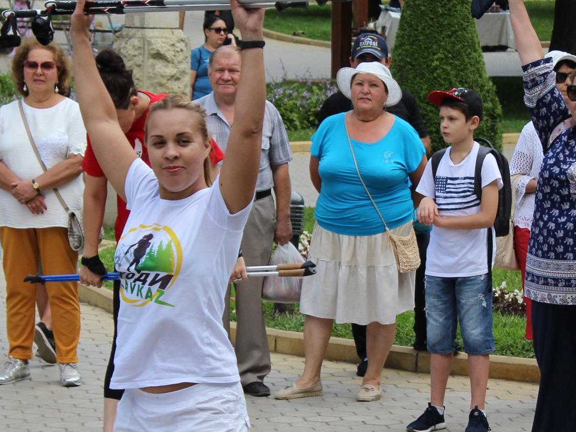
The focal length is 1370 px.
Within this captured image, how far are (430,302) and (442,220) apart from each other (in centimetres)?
49

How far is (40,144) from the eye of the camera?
8.32 m

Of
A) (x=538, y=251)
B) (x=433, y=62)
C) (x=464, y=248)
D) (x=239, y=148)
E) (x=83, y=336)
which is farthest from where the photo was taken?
(x=433, y=62)

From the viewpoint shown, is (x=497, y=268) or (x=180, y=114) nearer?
(x=180, y=114)

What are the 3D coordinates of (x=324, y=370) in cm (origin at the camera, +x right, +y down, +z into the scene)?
(25, 103, 910)

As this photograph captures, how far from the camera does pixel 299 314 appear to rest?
10.3m

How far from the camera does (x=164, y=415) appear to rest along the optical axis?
401 centimetres

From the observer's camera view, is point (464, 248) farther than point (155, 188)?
Yes

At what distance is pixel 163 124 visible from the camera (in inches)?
164

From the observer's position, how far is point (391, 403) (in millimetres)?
8230

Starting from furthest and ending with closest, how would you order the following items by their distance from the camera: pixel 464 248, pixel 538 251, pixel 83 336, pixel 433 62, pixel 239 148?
1. pixel 433 62
2. pixel 83 336
3. pixel 464 248
4. pixel 538 251
5. pixel 239 148

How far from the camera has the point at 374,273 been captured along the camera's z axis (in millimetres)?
8149

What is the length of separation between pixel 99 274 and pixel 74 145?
250 cm

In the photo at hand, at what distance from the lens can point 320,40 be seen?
36129mm

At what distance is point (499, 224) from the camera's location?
7.83 m

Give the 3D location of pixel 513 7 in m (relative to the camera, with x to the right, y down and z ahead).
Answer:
(0.98, -0.91, 5.98)

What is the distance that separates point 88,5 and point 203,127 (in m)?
0.67

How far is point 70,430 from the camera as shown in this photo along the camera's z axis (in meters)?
7.63

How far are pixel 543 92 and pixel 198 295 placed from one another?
8.86ft

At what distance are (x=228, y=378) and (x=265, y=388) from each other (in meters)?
4.31

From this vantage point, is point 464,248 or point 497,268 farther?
point 497,268

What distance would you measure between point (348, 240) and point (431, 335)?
3.07 feet

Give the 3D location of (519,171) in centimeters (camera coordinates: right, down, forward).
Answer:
(147, -28, 870)
